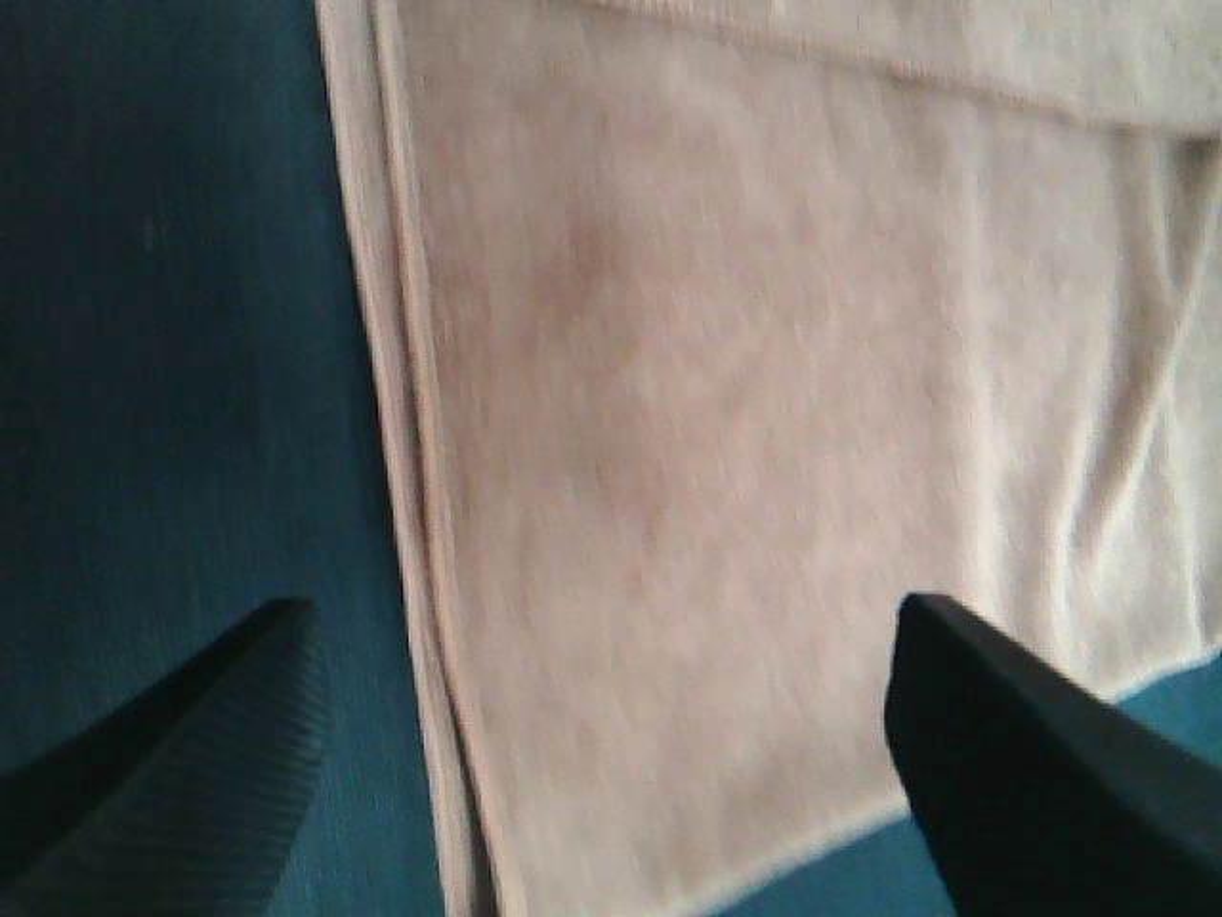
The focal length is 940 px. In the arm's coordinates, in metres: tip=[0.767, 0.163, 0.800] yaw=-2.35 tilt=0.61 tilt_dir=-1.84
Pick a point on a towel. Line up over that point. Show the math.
Towel: pixel (764, 440)
Spot straight below the gripper: (415, 557)
Error right in the image ≈ 0.086 m
Error up in the image ≈ 0.019 m
Image right, in the arm's axes = (cos(yaw), sin(yaw)) = (cos(-2.35), sin(-2.35)) = (-0.703, -0.711)
Image up, in the arm's axes = (-sin(yaw), cos(yaw)) = (0.711, -0.703)
Move = error right × image right + error up × image up = 0.086 × (-0.703, -0.711) + 0.019 × (0.711, -0.703) = (-0.047, -0.075) m
New position = tip + move = (0.767, 0.163) + (-0.047, -0.075) = (0.720, 0.088) m
Length of the move = √((-0.047)² + (-0.075)²) = 0.089 m
Lined up to begin with (within 0.02 m)? 0.089 ≥ 0.02, so no
